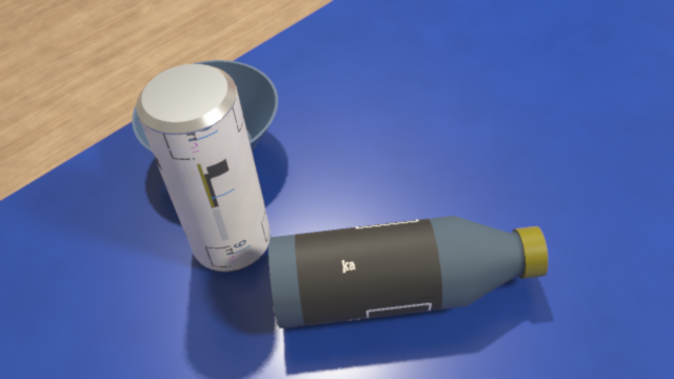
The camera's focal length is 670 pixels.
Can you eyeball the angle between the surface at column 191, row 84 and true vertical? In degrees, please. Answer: 90
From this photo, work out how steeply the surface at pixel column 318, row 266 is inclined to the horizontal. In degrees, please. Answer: 20
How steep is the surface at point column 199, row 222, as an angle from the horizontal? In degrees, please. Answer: 90
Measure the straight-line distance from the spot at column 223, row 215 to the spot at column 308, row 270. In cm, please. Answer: 6
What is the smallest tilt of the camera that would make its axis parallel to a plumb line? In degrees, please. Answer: 40
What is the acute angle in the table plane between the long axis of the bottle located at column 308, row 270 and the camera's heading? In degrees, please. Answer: 89
